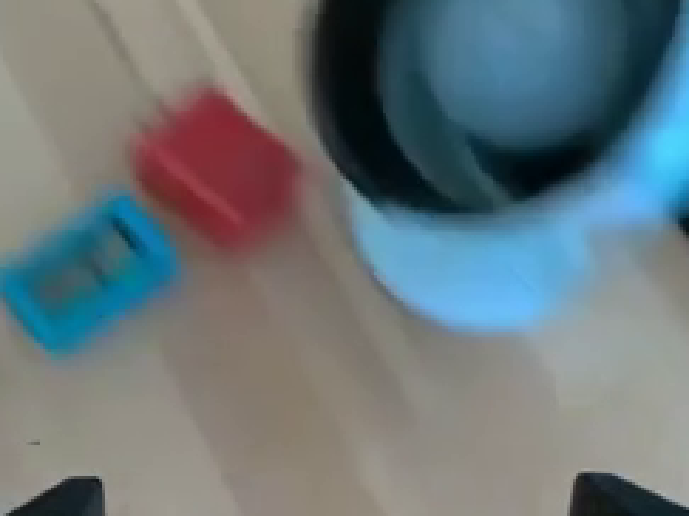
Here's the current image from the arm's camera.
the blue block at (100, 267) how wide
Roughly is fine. 0.04 meters
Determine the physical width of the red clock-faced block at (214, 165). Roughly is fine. 0.06 meters
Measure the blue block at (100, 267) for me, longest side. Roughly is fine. 0.07 meters
